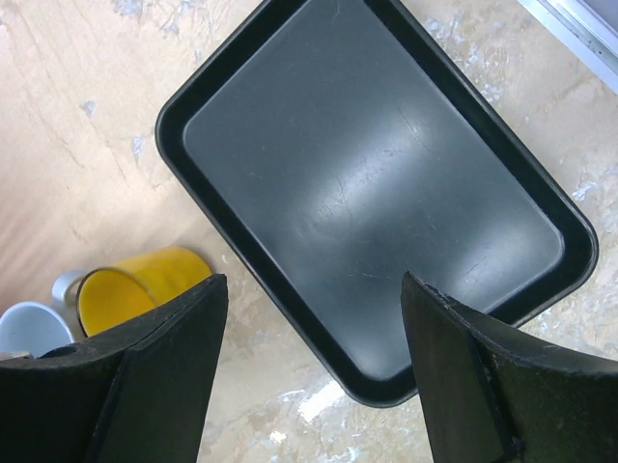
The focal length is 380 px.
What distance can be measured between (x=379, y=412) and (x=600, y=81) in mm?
336

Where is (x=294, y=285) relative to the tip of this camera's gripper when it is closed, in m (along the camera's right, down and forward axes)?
(-0.019, 0.027, 0.211)

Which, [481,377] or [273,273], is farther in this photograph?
[273,273]

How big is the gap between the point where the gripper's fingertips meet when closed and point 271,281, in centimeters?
20.6

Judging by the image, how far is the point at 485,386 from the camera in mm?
75

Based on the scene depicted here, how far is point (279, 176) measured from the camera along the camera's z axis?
0.35 meters

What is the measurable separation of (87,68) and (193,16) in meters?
0.13

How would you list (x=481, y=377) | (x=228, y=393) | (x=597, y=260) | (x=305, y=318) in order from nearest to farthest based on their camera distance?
(x=481, y=377)
(x=597, y=260)
(x=305, y=318)
(x=228, y=393)

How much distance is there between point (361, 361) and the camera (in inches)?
13.91

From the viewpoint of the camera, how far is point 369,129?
13.08 inches

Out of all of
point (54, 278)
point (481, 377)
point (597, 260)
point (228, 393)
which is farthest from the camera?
point (54, 278)

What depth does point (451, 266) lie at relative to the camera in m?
0.33

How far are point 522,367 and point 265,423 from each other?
0.38m

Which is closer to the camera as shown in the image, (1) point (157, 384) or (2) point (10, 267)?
(1) point (157, 384)

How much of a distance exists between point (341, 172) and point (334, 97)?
2.59 inches

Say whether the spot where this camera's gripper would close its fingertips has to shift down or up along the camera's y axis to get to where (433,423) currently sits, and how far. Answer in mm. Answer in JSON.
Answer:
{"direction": "down", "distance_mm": 36}

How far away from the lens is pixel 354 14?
32.5 cm

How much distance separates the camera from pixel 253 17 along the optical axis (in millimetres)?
323

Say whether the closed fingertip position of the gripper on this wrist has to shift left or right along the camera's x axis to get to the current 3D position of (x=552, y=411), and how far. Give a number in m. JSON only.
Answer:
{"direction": "right", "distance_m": 0.036}

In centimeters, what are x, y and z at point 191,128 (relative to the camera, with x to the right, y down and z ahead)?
(-12.1, -10.5, 36.6)

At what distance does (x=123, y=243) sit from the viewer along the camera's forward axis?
400 millimetres

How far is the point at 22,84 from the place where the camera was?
0.41m

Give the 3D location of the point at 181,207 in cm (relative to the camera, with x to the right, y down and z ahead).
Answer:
(-13.6, -3.0, 38.1)

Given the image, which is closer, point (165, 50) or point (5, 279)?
point (165, 50)

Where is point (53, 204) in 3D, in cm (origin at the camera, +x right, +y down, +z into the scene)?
(-29.0, -3.6, 41.4)

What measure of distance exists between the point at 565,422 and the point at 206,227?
1.166 ft

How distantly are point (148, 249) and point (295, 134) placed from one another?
0.639ft
